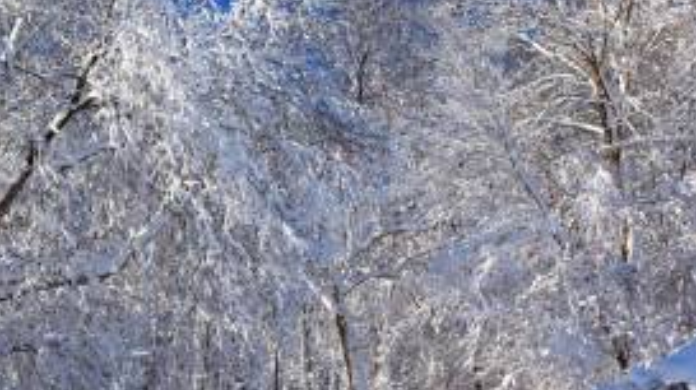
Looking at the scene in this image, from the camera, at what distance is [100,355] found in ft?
38.8

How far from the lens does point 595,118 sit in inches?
653

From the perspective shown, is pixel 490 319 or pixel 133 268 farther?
pixel 490 319

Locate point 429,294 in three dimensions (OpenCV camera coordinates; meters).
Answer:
(0.98, 1.21, 15.59)

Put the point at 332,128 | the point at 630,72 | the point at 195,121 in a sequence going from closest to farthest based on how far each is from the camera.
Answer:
1. the point at 195,121
2. the point at 332,128
3. the point at 630,72

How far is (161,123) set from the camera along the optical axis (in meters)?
10.4

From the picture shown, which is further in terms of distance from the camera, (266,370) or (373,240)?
(373,240)

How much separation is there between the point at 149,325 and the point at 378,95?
9397mm

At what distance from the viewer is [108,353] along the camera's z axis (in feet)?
38.4

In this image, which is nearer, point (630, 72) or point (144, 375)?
point (144, 375)

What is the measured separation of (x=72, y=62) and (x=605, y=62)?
730 cm

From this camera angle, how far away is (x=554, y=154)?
16552mm

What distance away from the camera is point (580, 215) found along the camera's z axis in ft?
46.8

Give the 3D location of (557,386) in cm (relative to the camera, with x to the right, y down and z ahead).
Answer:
(218, 200, 1346)

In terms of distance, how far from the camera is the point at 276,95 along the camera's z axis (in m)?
11.5

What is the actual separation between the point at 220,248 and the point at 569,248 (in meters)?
5.28

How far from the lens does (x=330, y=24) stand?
12867mm

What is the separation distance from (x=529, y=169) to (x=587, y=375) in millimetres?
3189

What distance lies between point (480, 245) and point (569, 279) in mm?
1409

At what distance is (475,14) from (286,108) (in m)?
5.73

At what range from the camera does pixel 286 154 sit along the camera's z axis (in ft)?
37.6

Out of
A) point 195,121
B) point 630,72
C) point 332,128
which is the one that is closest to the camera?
point 195,121

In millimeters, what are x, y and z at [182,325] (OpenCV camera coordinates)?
(-1517, 1189, 11687)
